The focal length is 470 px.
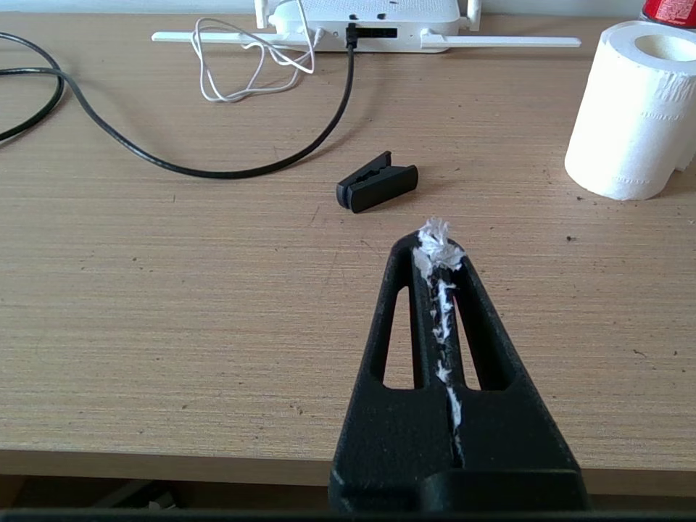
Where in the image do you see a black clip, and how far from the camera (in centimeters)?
[375,181], 35.2 centimeters

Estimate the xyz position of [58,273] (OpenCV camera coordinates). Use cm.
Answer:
(-19.9, 0.9, 34.1)

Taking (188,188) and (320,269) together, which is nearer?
(320,269)

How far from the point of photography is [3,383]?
0.287 metres

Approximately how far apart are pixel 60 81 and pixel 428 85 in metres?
0.383

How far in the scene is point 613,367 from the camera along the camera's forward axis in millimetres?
259

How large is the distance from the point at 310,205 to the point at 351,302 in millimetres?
101

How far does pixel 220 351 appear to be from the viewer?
0.949 feet

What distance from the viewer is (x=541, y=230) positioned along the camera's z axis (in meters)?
0.337

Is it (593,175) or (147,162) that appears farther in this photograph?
(147,162)

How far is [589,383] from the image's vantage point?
0.253m

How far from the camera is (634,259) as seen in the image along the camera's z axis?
313 millimetres

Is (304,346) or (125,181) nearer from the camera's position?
(304,346)

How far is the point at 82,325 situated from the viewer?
1.018ft

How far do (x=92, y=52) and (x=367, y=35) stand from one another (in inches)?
12.53

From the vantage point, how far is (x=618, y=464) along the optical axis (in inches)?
8.74

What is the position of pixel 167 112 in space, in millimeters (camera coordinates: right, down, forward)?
(-172, -144, 470)

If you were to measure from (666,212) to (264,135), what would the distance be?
0.341 meters
